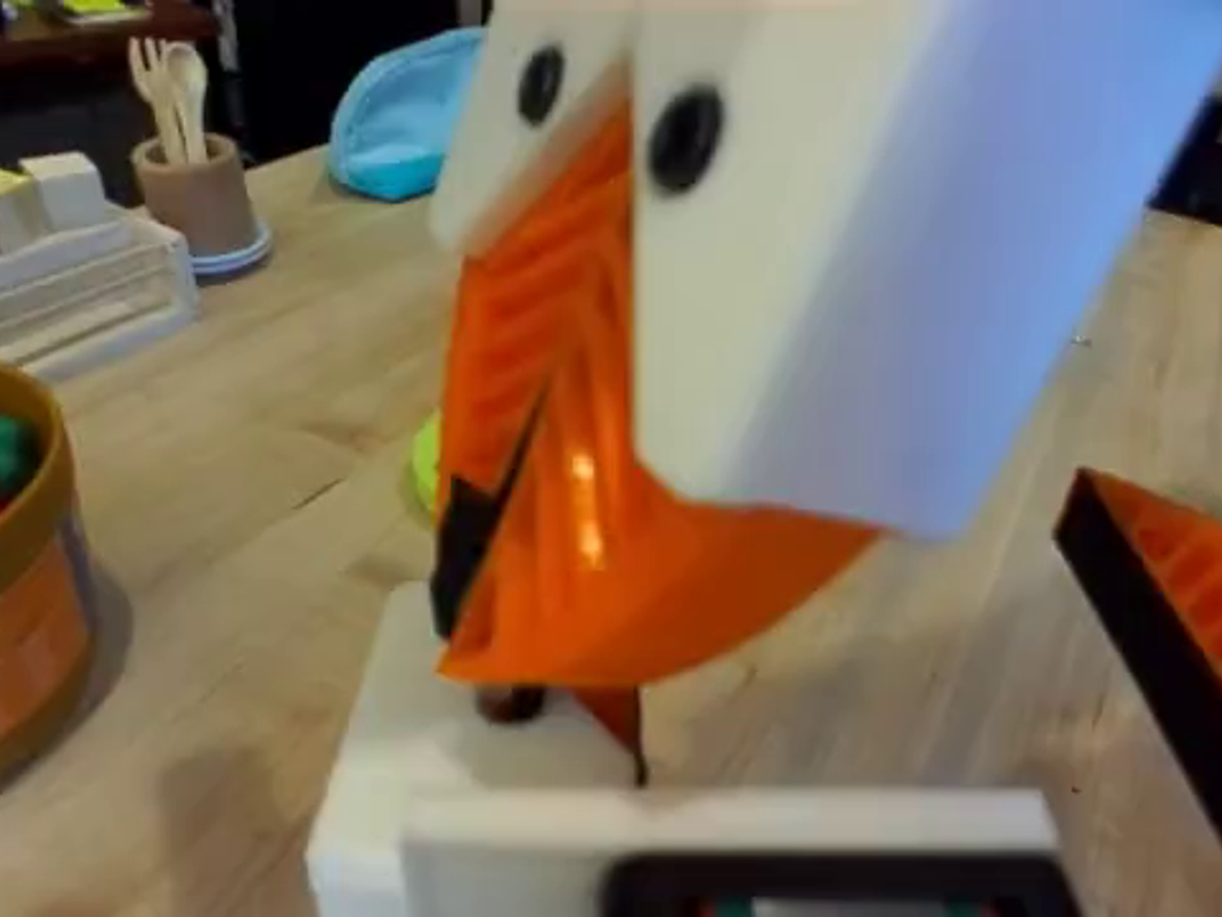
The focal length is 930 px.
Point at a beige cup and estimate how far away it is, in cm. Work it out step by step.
Pixel: (194, 192)
Edge pixels: (149, 207), (243, 183)
Size in pixels = √((243 − 149)² + (207 − 183)²) = 97 px
True size ≈ 5.4 cm
Depth = focal length × true size ÷ size in pixels = 930 × 5.4 ÷ 97 = 51.8 cm
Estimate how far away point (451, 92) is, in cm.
70.6
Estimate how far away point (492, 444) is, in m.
0.150
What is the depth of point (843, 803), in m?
0.091
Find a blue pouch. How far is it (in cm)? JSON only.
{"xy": [406, 98], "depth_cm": 67.2}
